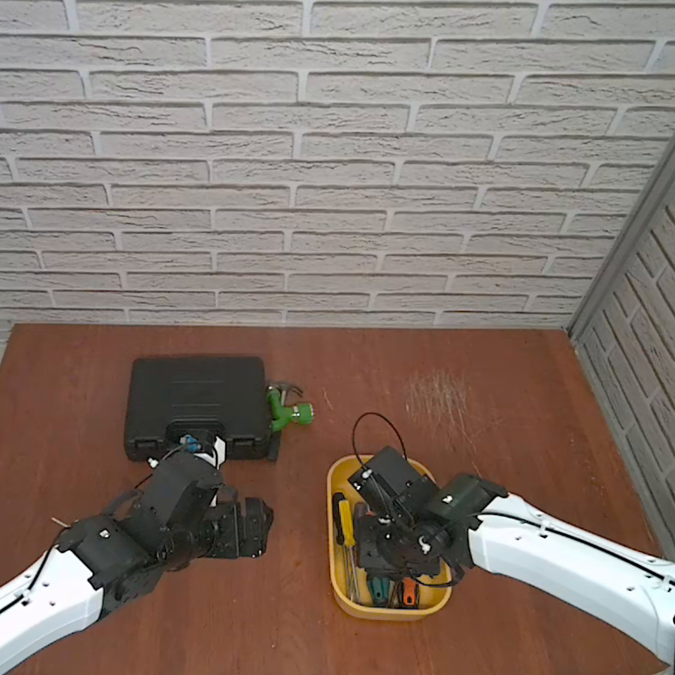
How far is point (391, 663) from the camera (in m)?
0.84
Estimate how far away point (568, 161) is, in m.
1.00
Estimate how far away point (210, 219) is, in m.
1.08
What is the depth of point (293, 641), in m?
0.86
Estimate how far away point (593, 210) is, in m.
1.07
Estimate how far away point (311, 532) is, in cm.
96.6
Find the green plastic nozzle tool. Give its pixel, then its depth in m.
(282, 415), 1.066 m
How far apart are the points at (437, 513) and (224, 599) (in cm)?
41.1
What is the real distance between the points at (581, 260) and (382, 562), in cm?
74.3
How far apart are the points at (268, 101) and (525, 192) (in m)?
0.46
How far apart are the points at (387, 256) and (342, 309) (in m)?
0.15
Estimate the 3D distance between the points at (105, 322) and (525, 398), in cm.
81.5
